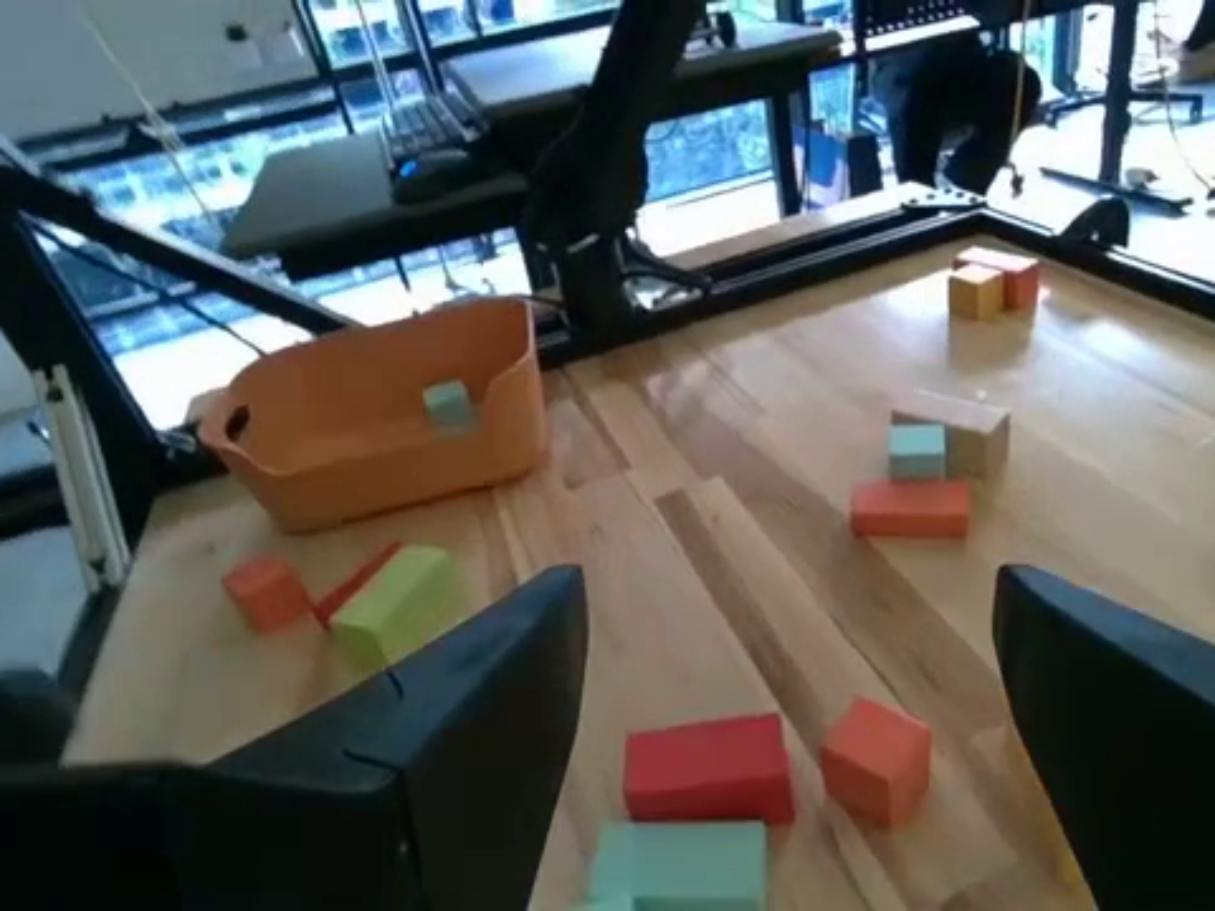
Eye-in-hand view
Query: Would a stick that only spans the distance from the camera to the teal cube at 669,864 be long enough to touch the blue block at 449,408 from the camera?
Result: no
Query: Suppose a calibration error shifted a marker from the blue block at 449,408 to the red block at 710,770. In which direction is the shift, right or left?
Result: right
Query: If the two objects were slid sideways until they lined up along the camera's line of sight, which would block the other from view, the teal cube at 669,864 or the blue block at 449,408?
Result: the teal cube
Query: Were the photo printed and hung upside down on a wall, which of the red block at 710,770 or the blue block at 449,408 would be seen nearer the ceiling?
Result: the red block
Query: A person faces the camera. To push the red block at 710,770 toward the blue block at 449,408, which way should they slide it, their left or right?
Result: right
